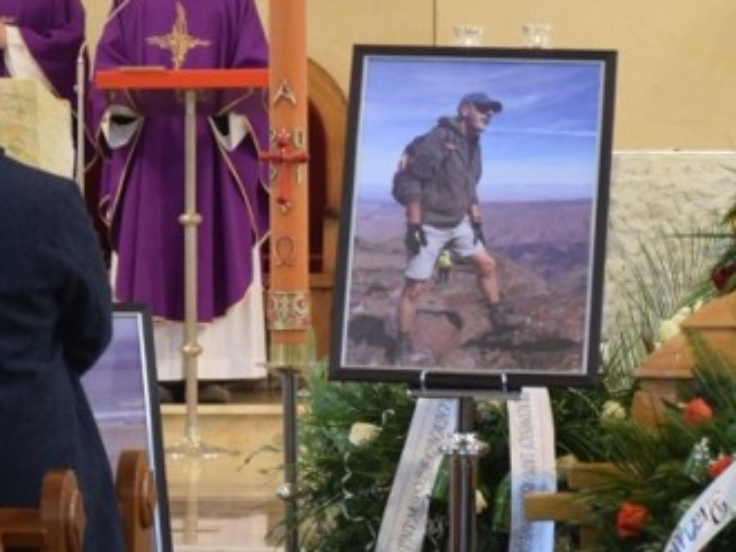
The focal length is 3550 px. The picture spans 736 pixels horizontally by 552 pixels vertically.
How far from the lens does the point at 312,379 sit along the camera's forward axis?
301 inches

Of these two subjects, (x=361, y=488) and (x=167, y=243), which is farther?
(x=167, y=243)

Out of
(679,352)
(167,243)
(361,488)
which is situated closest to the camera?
(679,352)

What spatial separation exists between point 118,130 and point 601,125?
312 inches

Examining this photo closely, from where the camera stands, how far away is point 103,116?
13.7 m

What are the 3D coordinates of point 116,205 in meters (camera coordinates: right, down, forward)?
(-0.98, -0.27, 13.92)

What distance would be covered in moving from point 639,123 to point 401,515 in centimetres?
924

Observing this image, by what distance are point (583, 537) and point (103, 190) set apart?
30.5 ft

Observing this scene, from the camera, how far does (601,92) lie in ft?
19.7

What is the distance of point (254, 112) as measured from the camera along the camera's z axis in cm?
1360

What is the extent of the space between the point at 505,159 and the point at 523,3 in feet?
33.0

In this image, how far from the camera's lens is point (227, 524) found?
32.7 ft

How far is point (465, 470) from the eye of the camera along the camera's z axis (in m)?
5.76

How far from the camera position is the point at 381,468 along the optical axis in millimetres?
7308

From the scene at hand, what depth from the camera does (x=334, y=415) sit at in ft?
24.4

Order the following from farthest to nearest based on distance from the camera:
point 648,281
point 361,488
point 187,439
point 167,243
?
point 167,243 > point 187,439 > point 648,281 > point 361,488

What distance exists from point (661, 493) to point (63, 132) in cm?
708

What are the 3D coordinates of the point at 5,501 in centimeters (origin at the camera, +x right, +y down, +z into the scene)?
(-66, 41, 647)

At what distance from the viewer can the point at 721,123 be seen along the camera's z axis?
15.9 metres

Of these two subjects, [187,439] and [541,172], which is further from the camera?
[187,439]

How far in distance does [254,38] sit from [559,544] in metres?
7.22

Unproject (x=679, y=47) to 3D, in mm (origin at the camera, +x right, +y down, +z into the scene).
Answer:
(1398, -1024, 15993)
